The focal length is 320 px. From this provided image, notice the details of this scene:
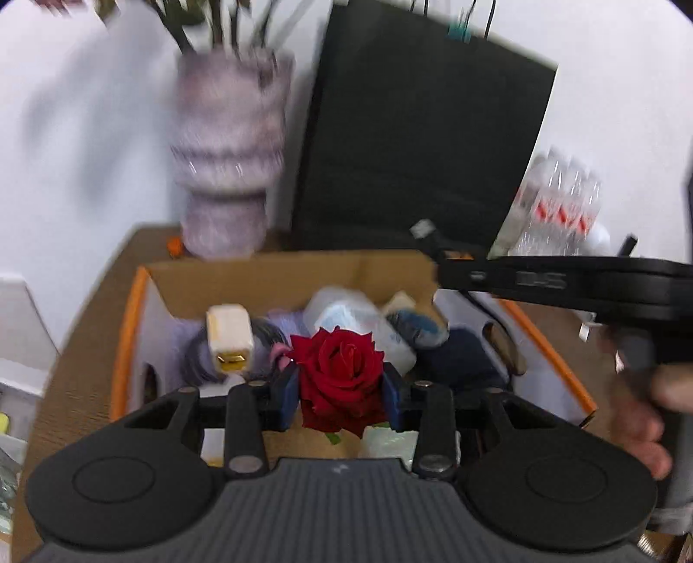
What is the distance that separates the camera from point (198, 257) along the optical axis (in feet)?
1.21

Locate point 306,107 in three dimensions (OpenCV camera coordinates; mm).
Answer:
(-46, -234, 367)

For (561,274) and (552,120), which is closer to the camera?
(561,274)

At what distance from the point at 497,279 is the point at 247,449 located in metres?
0.11

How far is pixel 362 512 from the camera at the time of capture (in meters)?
0.05

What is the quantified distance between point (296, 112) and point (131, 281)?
0.29 meters

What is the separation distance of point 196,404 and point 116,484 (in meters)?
0.04

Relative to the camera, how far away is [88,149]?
33.6 cm

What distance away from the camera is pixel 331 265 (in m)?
0.30

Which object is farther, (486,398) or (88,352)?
(88,352)

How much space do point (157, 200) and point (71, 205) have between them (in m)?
0.17

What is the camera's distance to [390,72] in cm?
26.6

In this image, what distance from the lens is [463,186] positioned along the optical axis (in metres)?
0.35

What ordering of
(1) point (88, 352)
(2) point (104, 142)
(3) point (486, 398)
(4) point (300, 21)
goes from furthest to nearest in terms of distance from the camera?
1. (2) point (104, 142)
2. (4) point (300, 21)
3. (1) point (88, 352)
4. (3) point (486, 398)

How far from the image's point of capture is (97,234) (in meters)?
0.42

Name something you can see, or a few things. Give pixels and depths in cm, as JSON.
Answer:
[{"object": "white plastic bottle", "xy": [364, 323], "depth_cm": 25.9}, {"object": "pale ribbed vase", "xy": [229, 173], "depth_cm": 28.9}, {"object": "black paper bag", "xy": [415, 142], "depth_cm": 31.5}, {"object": "open cardboard box", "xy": [277, 273], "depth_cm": 28.3}, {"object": "white charger", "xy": [229, 335], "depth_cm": 23.4}]

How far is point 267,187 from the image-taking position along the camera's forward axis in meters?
0.33

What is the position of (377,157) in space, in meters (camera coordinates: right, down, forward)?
(0.036, -0.139, 0.321)
